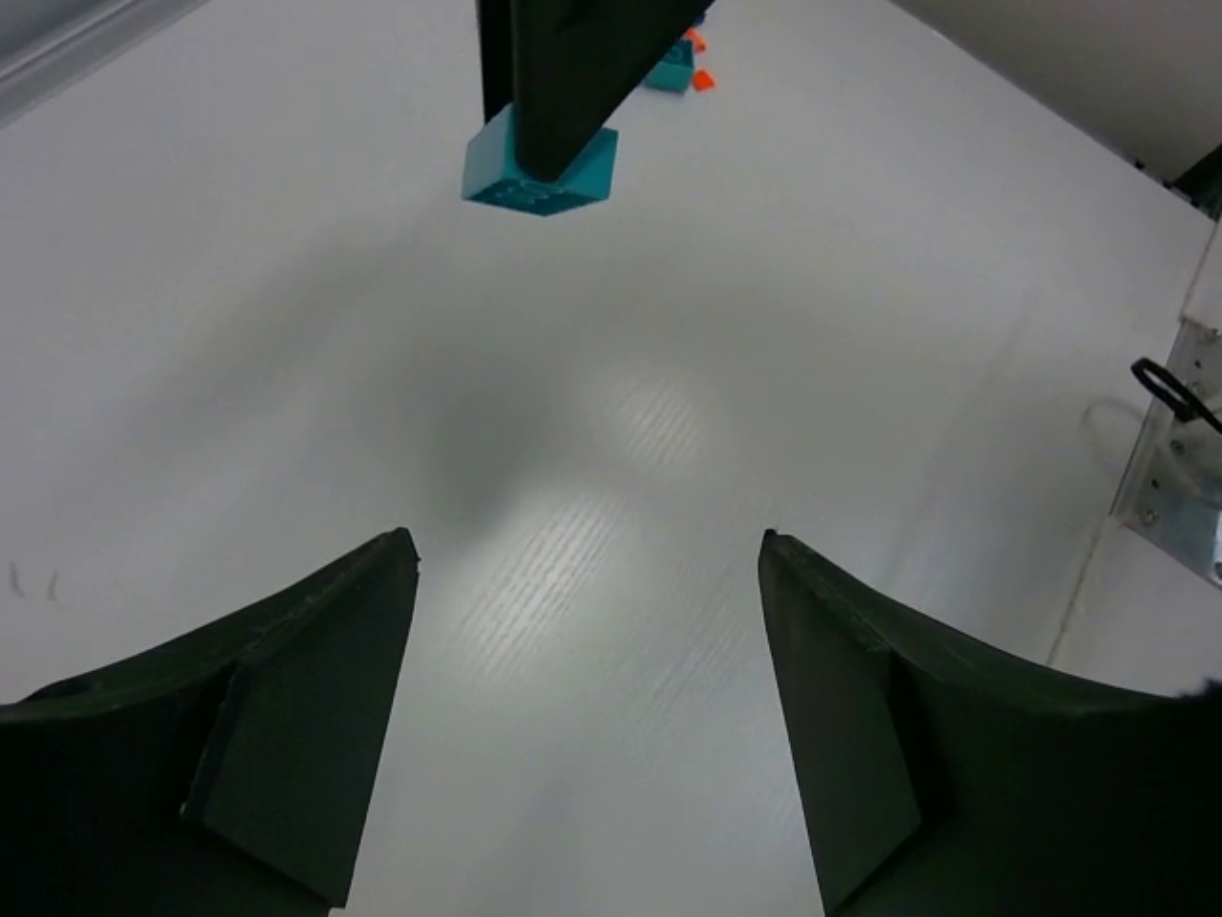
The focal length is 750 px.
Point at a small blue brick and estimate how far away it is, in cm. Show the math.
Pixel: (680, 67)
Edges: (661, 88), (694, 51)
Size in the image = √((694 - 661)² + (88 - 51)²) = 50 px
Physical size ≈ 3.6 cm
Distance from the camera = focal length · physical size / size in the image = 750 · 3.6 / 50 = 54.0 cm
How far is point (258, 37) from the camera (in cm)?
50.0
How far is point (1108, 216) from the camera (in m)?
0.604
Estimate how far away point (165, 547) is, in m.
0.375
